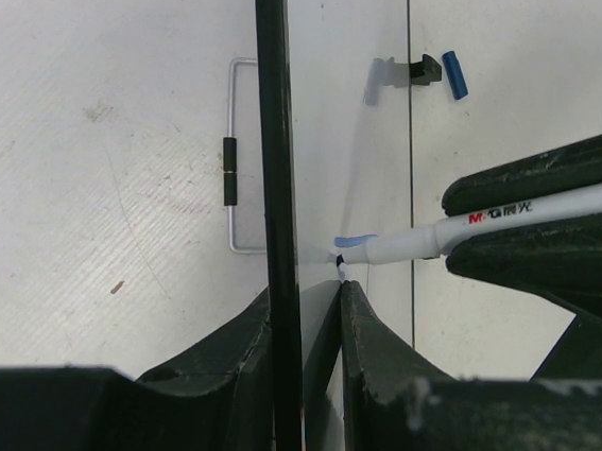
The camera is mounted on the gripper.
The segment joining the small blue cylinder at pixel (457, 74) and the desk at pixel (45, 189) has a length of 341 millimeters.
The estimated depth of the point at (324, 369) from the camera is 118 millimeters.
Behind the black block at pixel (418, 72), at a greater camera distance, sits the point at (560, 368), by 66 millimeters.
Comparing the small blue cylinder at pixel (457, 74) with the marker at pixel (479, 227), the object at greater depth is the small blue cylinder.
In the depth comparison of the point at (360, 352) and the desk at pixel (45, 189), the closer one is the point at (360, 352).
